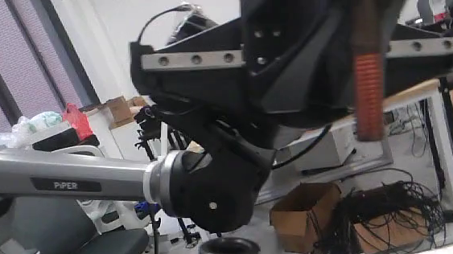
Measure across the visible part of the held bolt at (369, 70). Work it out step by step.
Real span ≈ 1.1 cm
Edge pixels: (354, 71), (383, 70)
Apparent span = sqrt((383 - 354)^2 + (71 - 70)^2) = 29 px
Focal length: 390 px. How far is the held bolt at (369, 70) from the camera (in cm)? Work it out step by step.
Distance from the camera = focal length * real span / apparent span = 390 * 1.1 / 29 = 14.8 cm
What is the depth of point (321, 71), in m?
0.167
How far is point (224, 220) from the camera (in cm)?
30.6
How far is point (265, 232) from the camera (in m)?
2.587
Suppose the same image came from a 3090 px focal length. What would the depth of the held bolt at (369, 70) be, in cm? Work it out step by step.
Distance from the camera = focal length * real span / apparent span = 3090 * 1.1 / 29 = 117.2 cm
